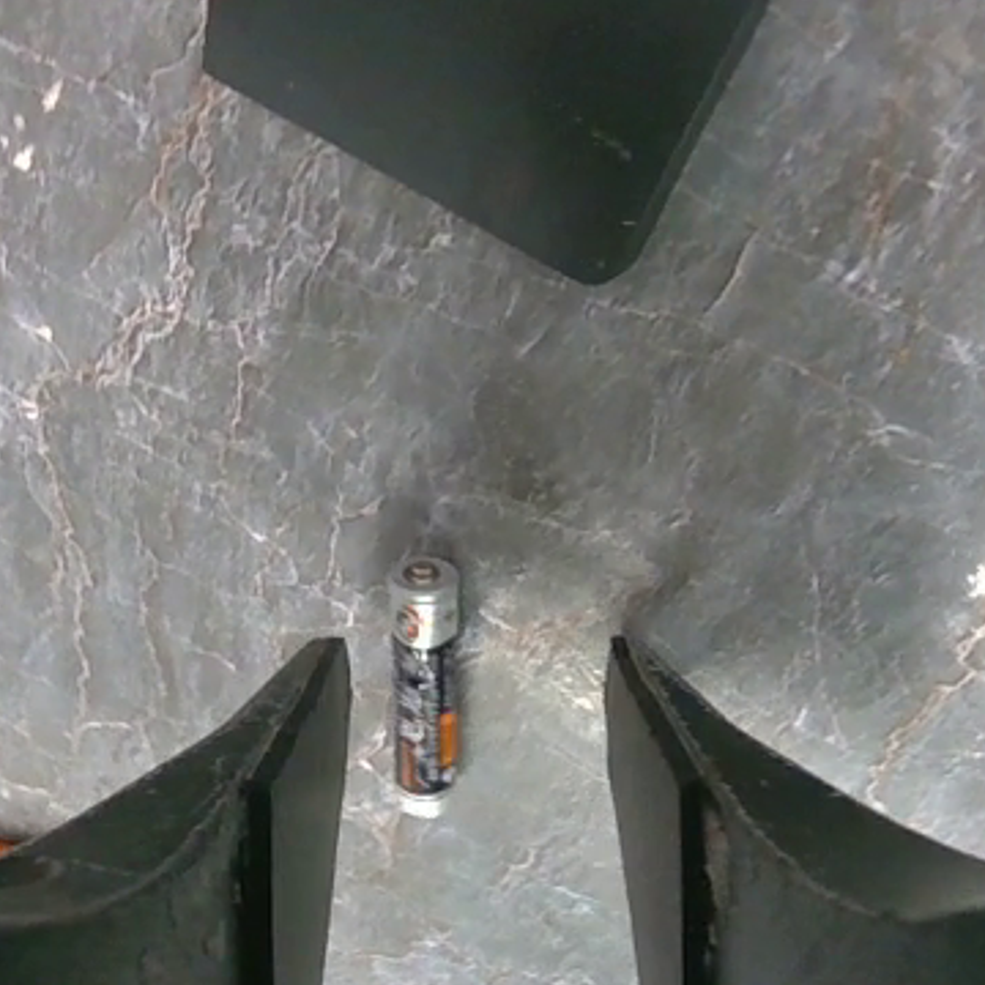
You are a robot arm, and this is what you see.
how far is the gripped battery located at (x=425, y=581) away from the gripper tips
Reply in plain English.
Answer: About 1.5 cm straight-line.
